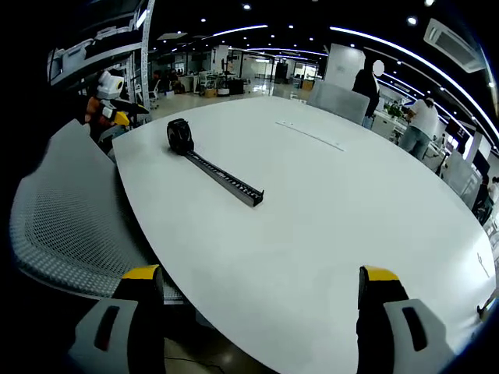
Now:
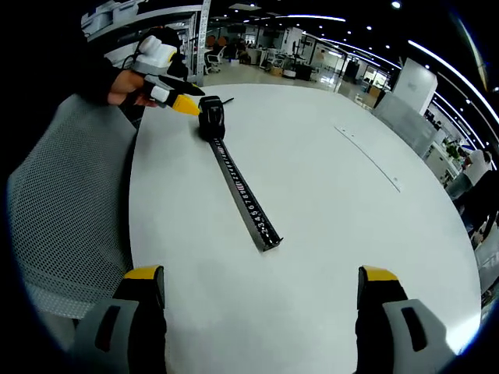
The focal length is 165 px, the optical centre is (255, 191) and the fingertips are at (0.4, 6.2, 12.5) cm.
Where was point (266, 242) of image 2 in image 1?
[253, 198]
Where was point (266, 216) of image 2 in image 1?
[246, 184]
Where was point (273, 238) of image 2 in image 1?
[257, 194]
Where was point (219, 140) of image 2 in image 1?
[191, 151]
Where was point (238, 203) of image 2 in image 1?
[224, 184]
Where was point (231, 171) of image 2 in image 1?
[209, 168]
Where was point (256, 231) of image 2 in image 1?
[243, 195]
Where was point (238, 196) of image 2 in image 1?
[221, 180]
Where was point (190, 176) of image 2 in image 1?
[180, 179]
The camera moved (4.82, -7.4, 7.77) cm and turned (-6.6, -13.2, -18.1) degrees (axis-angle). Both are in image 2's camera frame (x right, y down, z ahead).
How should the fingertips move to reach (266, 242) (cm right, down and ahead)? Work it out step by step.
Same point in image 1: (253, 198)
Lens distortion: small
Without the rotation = (253, 198) rotated by (6.6, 13.2, 18.1) degrees = (292, 184)
Shift in y = 184 - 242 = -58 px
Pixels from centre = 184 - 191 = -7 px
Depth = (focal length * move down - pixels from centre * move ahead) / shift = (165 * (-7.4) - (-7) * 7.77) / (-58) = (-1221 - (-54.39)) / (-58) = -1166.61 / (-58) = 20.1 cm
Right of the camera ~ 1.4 cm
Down from the camera ~ 6.4 cm
From the fingertips = (right, down, depth) - fingertips = (1.4, 6.4, 20.1) - (0.4, 6.2, 12.5) = (1.0, 0.2, 7.6) cm
Would the fingertips close on that exact spot? no
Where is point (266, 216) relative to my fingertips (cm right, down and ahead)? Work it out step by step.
Same point in image 1: (246, 184)
Lens distortion: small
Without the rotation = (246, 184) rotated by (6.6, 13.2, 18.1) degrees = (290, 168)
Shift in y = 168 - 216 = -48 px
Pixels from centre = 168 - 191 = -23 px
Depth = (focal length * move down - pixels from centre * move ahead) / shift = (165 * (-7.4) - (-23) * 7.77) / (-48) = (-1221 - (-178.71)) / (-48) = -1042.29 / (-48) = 21.7 cm
Right of the camera = (x - centre x) * depth / focal length = (266 - 255) * 21.7 / 165 = 1.4 cm
Down from the camera = (y - centre y) * depth / focal length = (216 - 191) * 21.7 / 165 = 3.3 cm
From the fingertips = (right, down, depth) - fingertips = (1.4, 3.3, 21.7) - (0.4, 6.2, 12.5) = (1.0, -2.9, 9.2) cm
Would the fingertips close on that exact spot? no
